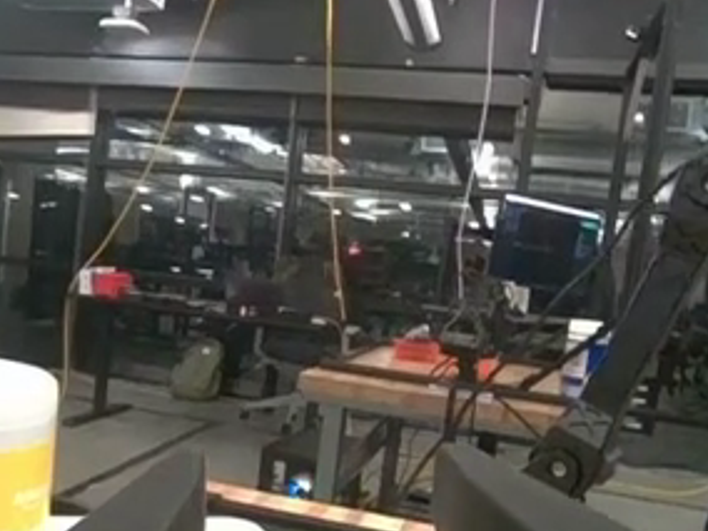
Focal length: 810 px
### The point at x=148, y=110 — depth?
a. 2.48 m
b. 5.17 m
b.

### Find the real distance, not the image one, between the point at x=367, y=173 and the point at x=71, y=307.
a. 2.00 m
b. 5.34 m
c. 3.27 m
a.

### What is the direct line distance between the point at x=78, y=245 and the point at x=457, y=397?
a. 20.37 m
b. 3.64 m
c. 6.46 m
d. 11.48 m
b.

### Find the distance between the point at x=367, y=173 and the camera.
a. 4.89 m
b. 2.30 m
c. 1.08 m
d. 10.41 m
a.

